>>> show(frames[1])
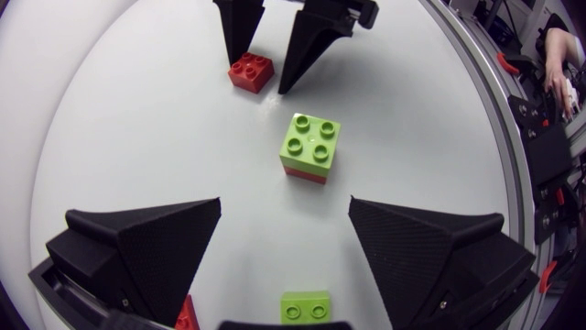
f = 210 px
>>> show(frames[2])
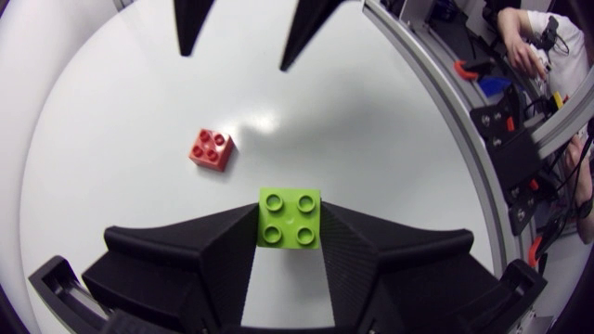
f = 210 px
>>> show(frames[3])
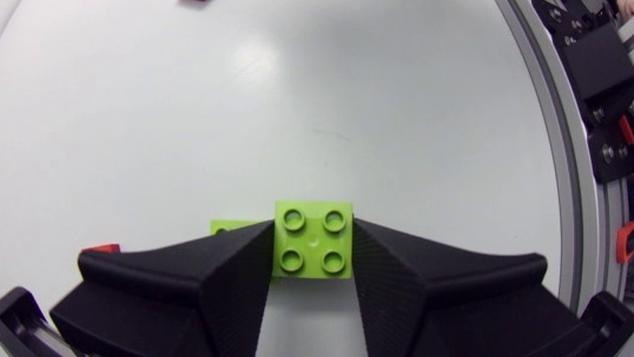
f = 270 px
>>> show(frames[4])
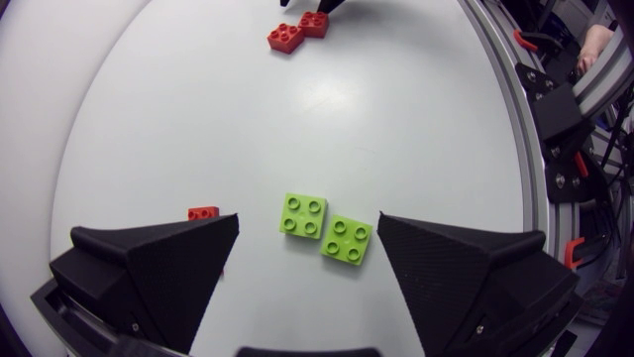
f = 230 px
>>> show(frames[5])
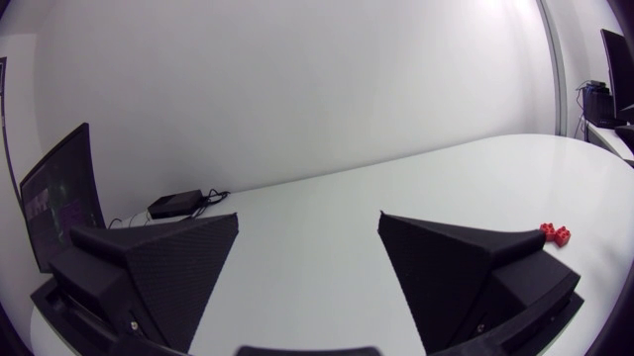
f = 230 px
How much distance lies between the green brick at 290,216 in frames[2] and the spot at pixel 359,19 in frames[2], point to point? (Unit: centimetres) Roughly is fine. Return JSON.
{"estimate_cm": 36}
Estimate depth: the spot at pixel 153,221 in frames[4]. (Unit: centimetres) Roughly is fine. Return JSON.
{"estimate_cm": 21}
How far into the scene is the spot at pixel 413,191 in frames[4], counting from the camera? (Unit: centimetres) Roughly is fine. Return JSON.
{"estimate_cm": 17}
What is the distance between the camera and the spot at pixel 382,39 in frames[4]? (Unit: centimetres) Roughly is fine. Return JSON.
{"estimate_cm": 23}
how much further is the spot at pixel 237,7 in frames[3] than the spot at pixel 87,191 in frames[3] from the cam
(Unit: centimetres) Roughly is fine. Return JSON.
{"estimate_cm": 3}
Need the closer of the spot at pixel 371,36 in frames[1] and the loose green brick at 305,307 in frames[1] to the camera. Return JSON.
{"estimate": "loose green brick at 305,307 in frames[1]"}
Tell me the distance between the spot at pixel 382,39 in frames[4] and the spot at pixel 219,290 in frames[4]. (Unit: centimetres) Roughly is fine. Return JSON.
{"estimate_cm": 33}
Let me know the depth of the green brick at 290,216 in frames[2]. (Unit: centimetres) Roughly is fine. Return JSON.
{"estimate_cm": 11}
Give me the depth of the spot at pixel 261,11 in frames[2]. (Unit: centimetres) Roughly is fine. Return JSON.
{"estimate_cm": 32}
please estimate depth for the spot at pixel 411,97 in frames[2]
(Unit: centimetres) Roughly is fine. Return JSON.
{"estimate_cm": 23}
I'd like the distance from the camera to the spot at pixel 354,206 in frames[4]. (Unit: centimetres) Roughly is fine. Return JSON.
{"estimate_cm": 18}
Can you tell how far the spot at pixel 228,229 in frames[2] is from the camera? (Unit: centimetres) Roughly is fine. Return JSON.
{"estimate_cm": 6}
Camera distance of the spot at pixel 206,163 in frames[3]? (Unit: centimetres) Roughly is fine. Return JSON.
{"estimate_cm": 14}
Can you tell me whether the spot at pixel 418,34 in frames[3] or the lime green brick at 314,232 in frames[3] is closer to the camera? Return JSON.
{"estimate": "lime green brick at 314,232 in frames[3]"}
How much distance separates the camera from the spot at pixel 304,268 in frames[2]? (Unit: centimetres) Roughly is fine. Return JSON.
{"estimate_cm": 15}
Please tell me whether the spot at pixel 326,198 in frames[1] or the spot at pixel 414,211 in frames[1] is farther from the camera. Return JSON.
{"estimate": "spot at pixel 326,198 in frames[1]"}
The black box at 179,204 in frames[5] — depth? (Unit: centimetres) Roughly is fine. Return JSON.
{"estimate_cm": 74}
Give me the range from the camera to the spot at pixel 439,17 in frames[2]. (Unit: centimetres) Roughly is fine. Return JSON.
{"estimate_cm": 162}
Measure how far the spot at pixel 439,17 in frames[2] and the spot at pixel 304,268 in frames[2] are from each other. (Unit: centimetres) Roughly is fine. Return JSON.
{"estimate_cm": 286}
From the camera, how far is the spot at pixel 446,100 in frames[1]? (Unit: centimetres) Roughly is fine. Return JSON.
{"estimate_cm": 17}
